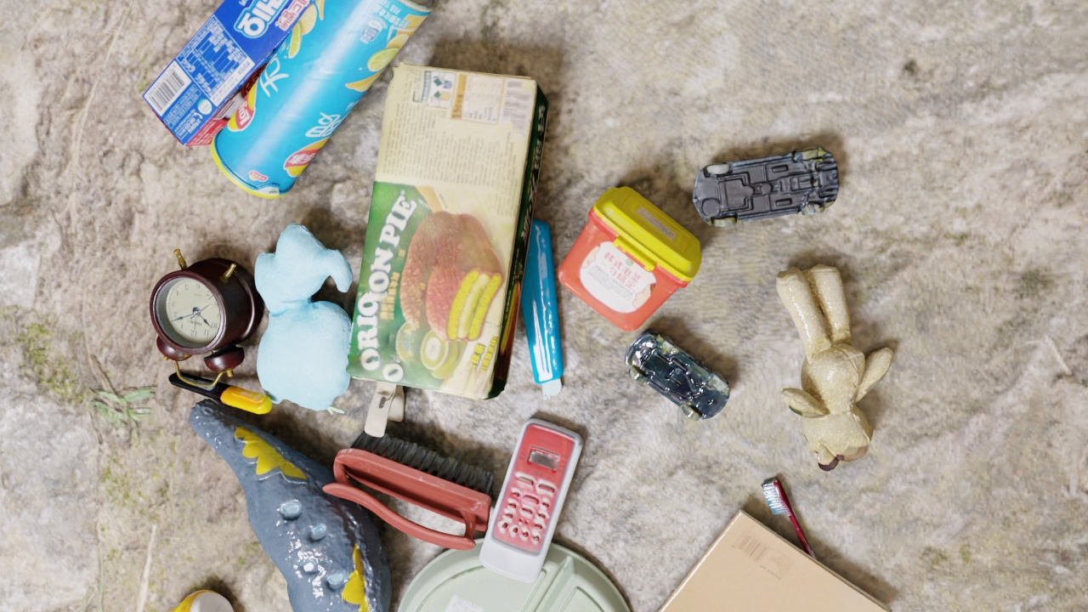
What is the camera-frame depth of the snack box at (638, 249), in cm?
59.6
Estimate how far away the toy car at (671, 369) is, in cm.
63.1
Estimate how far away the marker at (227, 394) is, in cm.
71.7
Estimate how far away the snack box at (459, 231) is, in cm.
59.7
